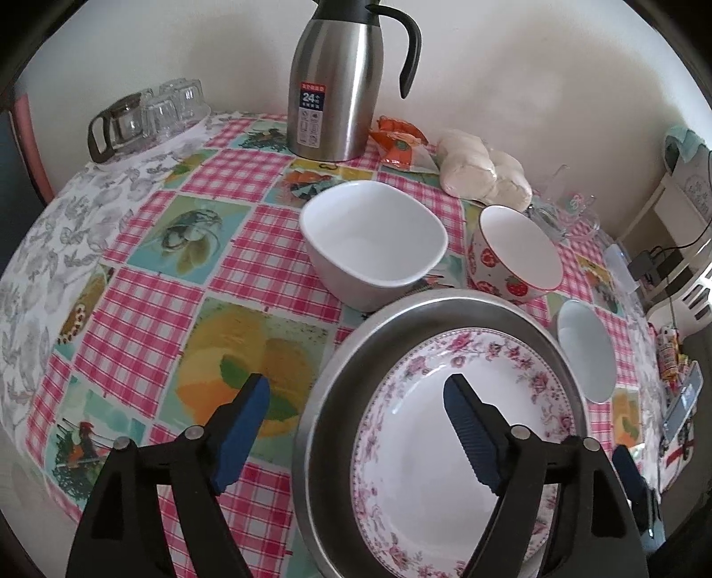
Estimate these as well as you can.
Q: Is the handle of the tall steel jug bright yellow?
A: No, the handle of the tall steel jug is black.
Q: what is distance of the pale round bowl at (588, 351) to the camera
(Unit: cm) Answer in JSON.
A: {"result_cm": 22.0}
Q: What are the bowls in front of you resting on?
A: They are on a table covered with a cloth of pink-and-white checks and fruit pictures.
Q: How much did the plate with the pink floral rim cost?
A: I can't tell what the plate cost from a photo.
